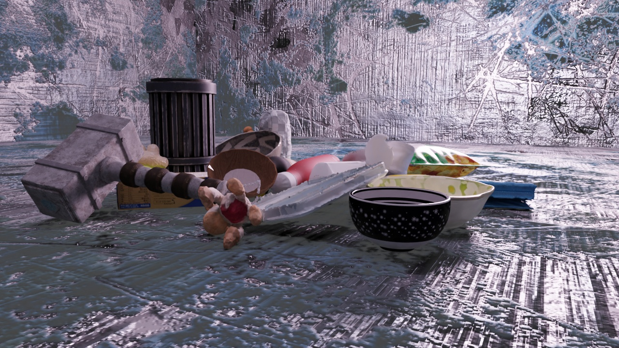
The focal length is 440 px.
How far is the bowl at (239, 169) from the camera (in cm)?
75.0
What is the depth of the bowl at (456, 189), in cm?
68.0
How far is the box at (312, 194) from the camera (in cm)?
66.6
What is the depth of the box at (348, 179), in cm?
79.6
